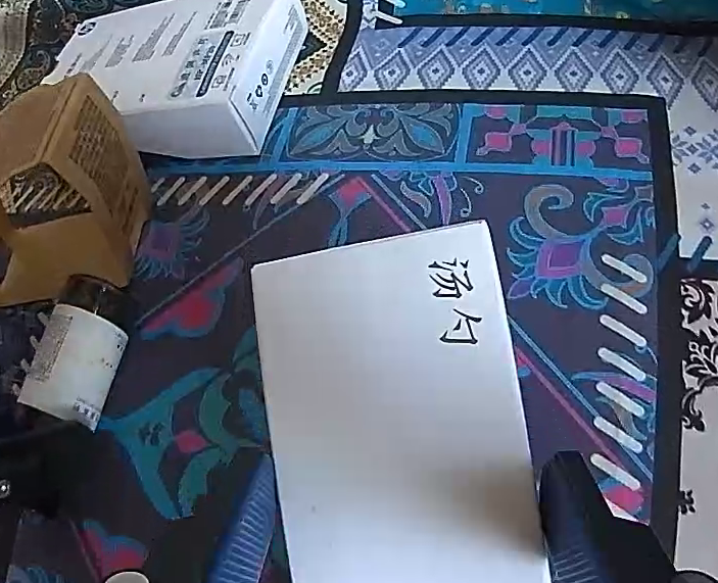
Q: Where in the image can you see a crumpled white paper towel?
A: I'd need a view that shows the crumpled white paper towel, and this one doesn't.
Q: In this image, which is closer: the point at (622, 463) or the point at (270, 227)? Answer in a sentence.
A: The point at (622, 463) is nearer the lens.
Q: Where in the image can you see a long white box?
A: (421, 536)
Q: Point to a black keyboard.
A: No black keyboard in view, so I can't say.
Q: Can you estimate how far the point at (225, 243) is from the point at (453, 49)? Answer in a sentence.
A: It's about 10.9 cm.
